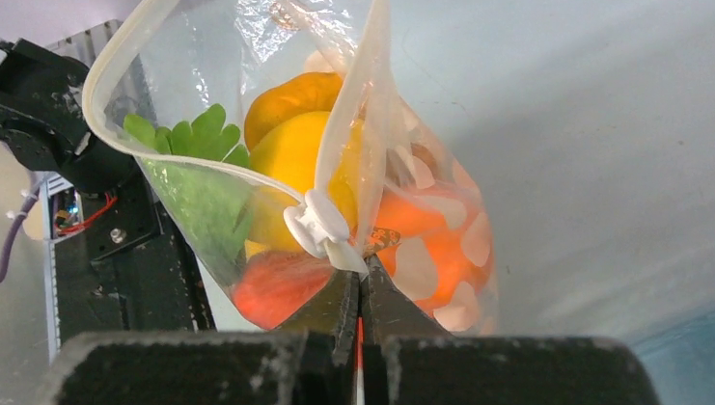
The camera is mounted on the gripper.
Would you say the point at (657, 291) is behind the zipper at (318, 227), depth-wise, from the camera's view?
[1] No
[2] Yes
2
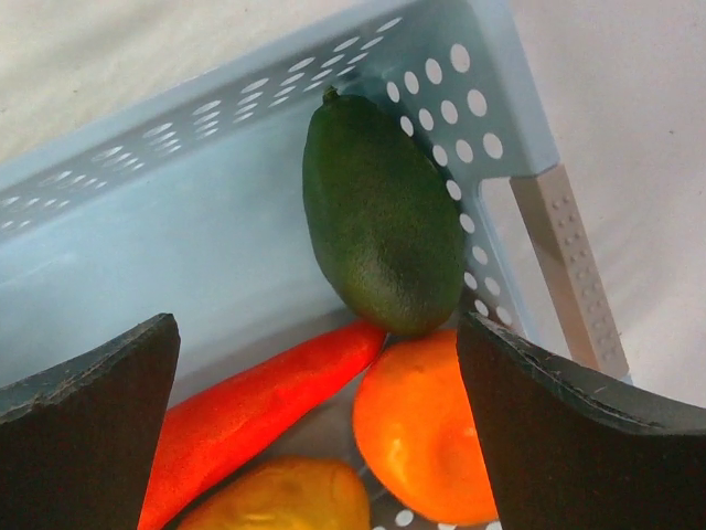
Would you say the point at (348, 157) is behind the point at (238, 288), depth-wise, from the camera's view?
[1] Yes
[2] No
2
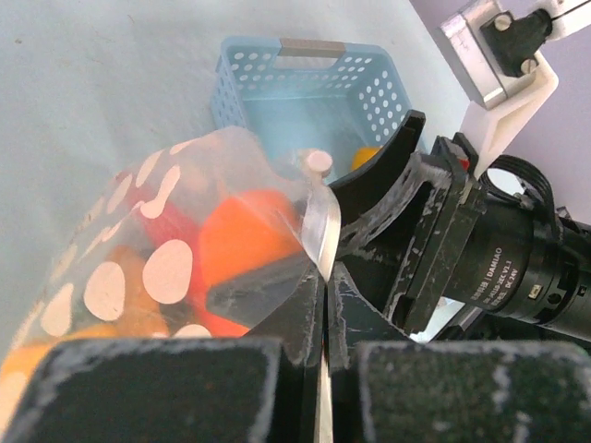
Would you say the point at (505, 205) is behind the point at (1, 266), depth-wise, from the camera's view?
[1] Yes
[2] No
2
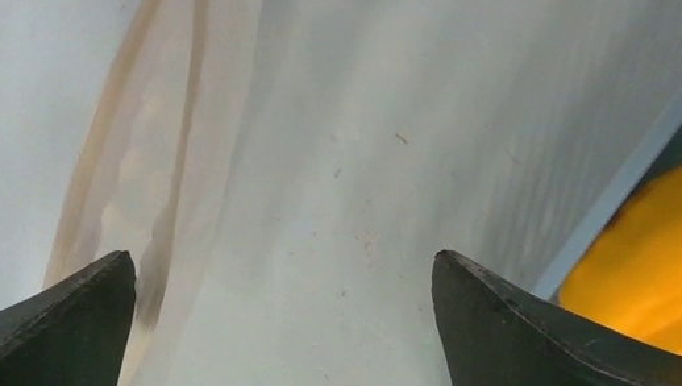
Would you say the point at (666, 219) is behind the point at (302, 283), depth-wise, from the camera's view?
[1] No
[2] Yes
1
